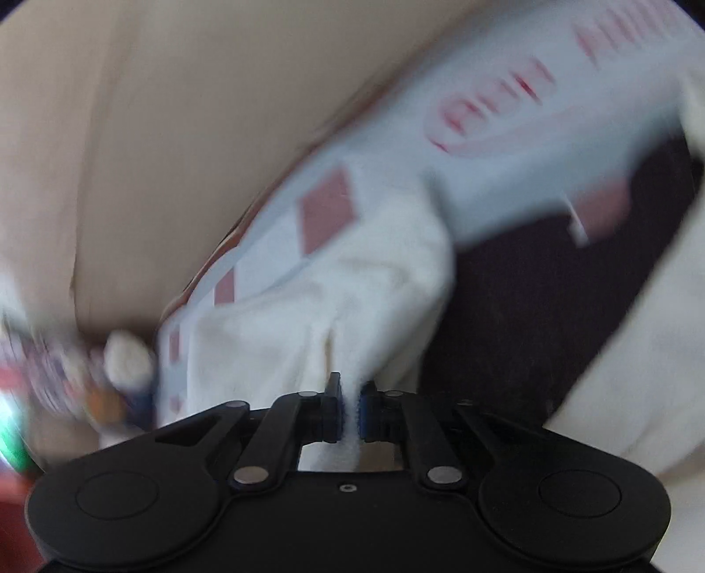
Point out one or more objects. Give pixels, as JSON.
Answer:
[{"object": "printed logo", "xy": [489, 105]}, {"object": "cream garment", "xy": [352, 282]}, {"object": "dark garment", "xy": [550, 282]}]

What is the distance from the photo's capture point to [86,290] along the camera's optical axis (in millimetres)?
397

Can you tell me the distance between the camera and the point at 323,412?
0.105 meters

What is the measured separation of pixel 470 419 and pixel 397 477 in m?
0.033

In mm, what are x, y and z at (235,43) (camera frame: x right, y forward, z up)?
(-71, 159, 185)

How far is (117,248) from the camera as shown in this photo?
0.333 metres

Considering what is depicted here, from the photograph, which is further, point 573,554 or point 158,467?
point 158,467

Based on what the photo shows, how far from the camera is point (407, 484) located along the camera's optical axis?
0.058 m

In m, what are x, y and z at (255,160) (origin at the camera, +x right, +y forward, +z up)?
(-0.077, 0.268, 0.141)

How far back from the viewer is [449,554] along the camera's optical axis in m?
0.039

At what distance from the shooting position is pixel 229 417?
3.33 inches

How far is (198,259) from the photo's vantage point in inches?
15.62

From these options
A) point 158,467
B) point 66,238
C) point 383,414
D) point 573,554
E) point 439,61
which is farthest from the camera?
point 66,238

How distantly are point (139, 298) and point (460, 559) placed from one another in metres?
0.543

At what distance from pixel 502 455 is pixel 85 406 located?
77.2cm

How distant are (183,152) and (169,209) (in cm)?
8.1

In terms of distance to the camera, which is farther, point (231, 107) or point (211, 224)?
point (211, 224)

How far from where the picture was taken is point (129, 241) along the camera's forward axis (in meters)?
0.328
